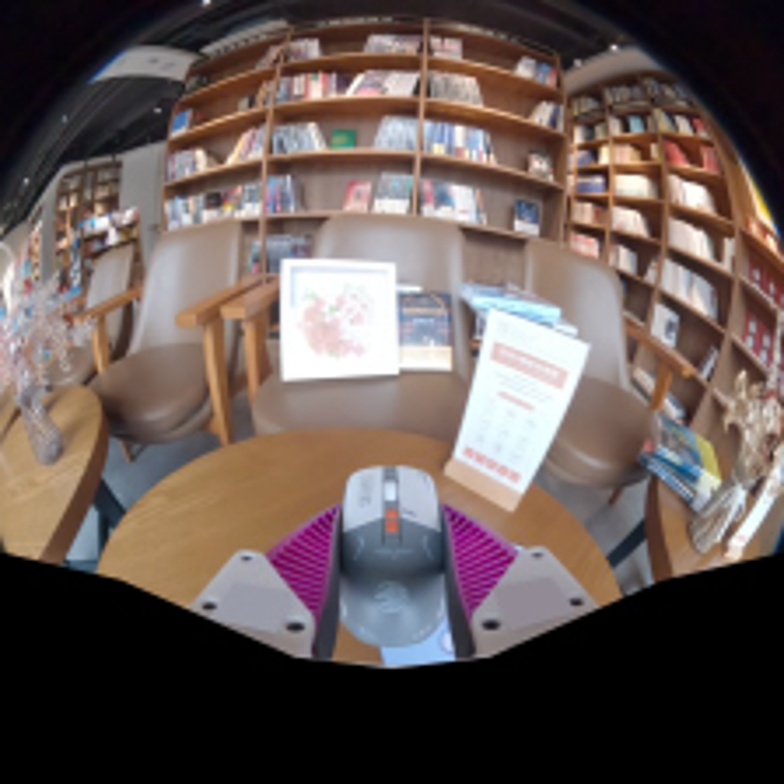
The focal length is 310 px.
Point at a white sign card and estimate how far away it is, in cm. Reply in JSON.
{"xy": [337, 320], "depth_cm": 72.5}
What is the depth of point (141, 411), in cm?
54.3
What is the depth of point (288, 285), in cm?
65.9
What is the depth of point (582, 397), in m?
0.76
